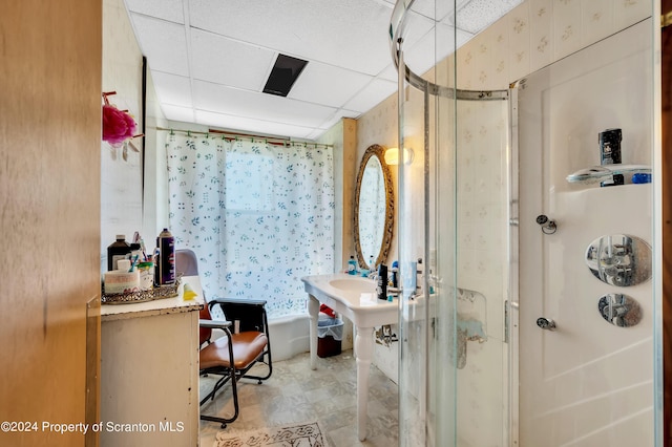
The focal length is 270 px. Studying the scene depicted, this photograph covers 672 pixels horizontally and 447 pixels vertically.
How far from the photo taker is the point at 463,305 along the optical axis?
46.3 inches

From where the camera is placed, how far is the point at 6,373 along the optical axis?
15.0 inches

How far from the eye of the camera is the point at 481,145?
130cm

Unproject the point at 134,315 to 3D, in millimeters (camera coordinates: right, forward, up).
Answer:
(-686, 924, -313)

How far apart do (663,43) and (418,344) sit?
1093mm

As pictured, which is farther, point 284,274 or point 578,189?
point 284,274

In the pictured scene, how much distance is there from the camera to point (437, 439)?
38.8 inches

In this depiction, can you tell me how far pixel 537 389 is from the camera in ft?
3.76

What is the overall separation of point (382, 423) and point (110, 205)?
1.90 metres

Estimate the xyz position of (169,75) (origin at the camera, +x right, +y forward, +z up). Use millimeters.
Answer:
(-1142, 1858, 1019)

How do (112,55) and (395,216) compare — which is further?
(395,216)

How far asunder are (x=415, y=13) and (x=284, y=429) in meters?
2.28

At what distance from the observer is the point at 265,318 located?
217 cm

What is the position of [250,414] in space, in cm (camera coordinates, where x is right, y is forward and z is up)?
(-55, 176, -124)

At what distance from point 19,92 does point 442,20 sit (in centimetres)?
126

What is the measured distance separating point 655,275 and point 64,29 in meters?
1.30

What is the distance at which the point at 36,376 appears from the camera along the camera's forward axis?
456 mm

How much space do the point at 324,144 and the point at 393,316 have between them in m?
2.02

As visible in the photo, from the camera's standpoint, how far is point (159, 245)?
1.24 m

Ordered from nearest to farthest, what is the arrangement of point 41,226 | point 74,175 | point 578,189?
point 41,226 < point 74,175 < point 578,189

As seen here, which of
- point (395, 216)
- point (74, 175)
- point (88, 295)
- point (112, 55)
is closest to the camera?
point (74, 175)

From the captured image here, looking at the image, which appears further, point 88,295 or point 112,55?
point 112,55

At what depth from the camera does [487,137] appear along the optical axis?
4.23 ft
